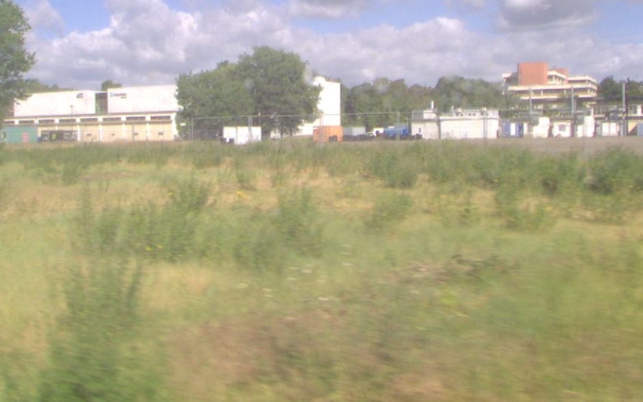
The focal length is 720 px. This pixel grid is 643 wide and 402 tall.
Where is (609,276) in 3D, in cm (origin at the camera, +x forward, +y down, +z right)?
(675, 63, 254)

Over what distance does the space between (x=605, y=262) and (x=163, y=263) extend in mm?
4328

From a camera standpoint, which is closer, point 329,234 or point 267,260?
point 267,260

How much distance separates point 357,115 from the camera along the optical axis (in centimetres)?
3056

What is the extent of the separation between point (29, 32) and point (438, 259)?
3600 cm

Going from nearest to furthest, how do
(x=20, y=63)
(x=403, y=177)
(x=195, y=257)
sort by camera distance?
(x=195, y=257), (x=403, y=177), (x=20, y=63)

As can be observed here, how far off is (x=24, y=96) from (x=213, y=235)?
1263 inches

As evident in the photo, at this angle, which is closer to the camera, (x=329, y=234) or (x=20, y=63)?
(x=329, y=234)

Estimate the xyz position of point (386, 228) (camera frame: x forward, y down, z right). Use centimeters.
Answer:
(777, 27, 67)

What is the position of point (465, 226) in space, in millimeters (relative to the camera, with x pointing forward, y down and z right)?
(9654, 300, 1845)

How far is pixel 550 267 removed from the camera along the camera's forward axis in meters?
6.85

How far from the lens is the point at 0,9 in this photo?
3564cm

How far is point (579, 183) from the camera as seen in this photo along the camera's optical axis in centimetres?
1368

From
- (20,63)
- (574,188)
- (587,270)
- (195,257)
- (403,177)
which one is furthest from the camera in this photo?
(20,63)

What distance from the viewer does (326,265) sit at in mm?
7441

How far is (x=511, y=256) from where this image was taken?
26.7 ft

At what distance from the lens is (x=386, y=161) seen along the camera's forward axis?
1753 centimetres

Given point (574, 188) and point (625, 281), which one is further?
point (574, 188)

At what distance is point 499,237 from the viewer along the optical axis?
9591 millimetres

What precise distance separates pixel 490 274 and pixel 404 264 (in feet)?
3.00

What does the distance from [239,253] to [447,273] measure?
220cm

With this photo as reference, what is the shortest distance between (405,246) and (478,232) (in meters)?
1.28

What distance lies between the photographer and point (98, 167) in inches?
1026
